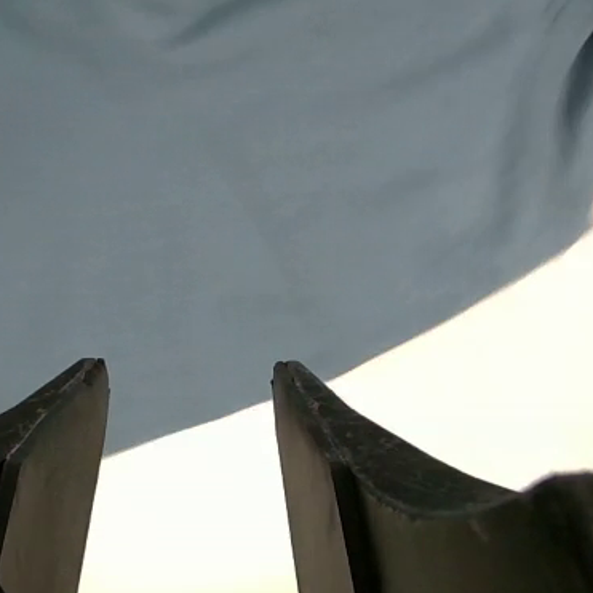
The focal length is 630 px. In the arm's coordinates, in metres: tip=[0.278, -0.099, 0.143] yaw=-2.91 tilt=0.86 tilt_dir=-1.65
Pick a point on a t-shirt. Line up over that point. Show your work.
T-shirt: pixel (195, 149)
Spot straight below the gripper: (97, 317)
Offset right in the image: about 0.045 m
Offset up in the image: about 0.075 m
Image right, in the arm's axes = (cos(yaw), sin(yaw)) = (cos(-2.91), sin(-2.91)) = (-0.973, -0.230)
Image up, in the arm's axes = (-sin(yaw), cos(yaw)) = (0.230, -0.973)
Move = offset right * image right + offset up * image up = 0.045 * (-0.973, -0.230) + 0.075 * (0.230, -0.973) = (-0.027, -0.083) m
Target = tip + move = (0.278, -0.099) + (-0.027, -0.083) = (0.251, -0.182) m
Length of the move = sqrt((-0.027)^2 + (-0.083)^2) = 0.087 m
Already lined up (within 0.02 m)? 0.087 >= 0.02, so no
